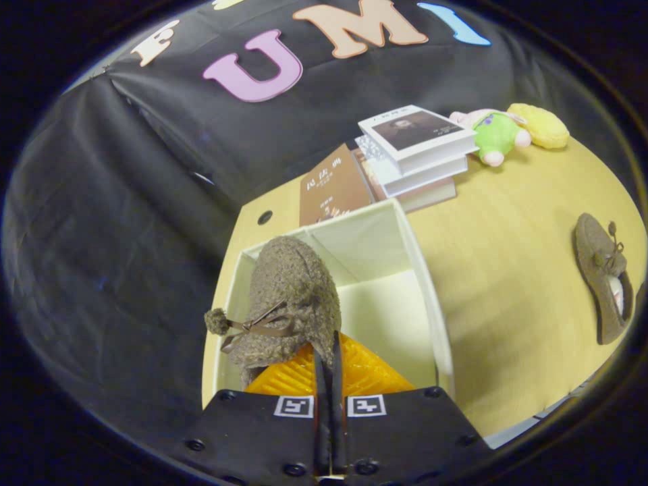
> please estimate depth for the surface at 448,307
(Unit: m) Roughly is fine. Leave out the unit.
0.25
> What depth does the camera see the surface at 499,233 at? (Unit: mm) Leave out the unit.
267
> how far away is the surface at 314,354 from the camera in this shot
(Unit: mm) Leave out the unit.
108
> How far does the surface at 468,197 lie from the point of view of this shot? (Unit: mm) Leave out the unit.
331
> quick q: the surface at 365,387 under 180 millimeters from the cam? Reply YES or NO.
YES.
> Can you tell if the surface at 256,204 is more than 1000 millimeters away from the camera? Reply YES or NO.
NO.
